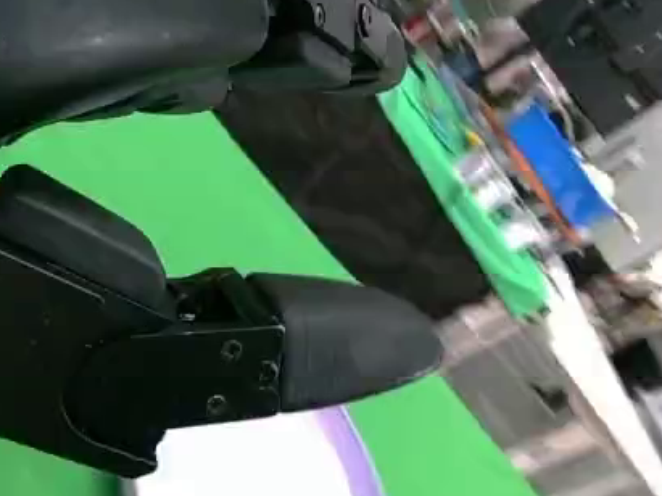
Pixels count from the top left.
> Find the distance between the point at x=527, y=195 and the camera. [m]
1.168 meters
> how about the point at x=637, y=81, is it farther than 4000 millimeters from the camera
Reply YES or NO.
NO
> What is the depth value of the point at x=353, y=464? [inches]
15.6 inches
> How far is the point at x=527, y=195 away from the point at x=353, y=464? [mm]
873 millimeters
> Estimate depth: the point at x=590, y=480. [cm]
270.0 centimeters
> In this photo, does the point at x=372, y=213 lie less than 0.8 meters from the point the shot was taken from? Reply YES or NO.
NO
